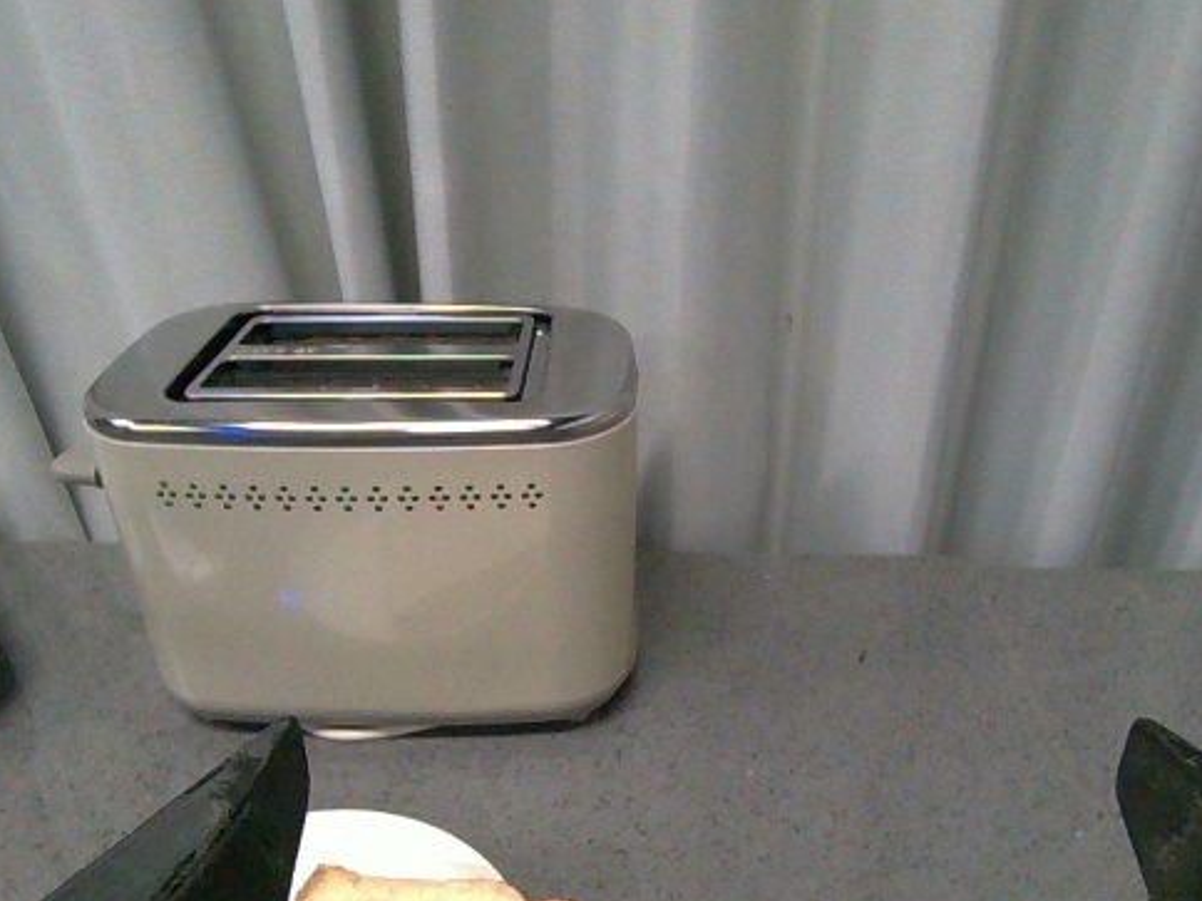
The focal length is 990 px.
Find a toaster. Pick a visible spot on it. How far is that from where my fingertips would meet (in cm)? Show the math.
Where the fingertips would meet: pixel (690, 745), depth ≈ 10.0 cm
Toaster: pixel (371, 500), depth ≈ 42.7 cm
Forward = object depth − fingertip depth = 42.7 − 10.0 = 32.7 cm
Right of the fingertips ≈ -11.2 cm
Down from the fingertips ≈ -3.3 cm
Total distance = √(forward² + right² + down²) = √(32.7² + (-11.2)² + (-3.3)²) = 34.7 cm
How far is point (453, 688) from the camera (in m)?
0.481
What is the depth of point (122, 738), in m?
0.509
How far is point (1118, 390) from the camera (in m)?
0.593
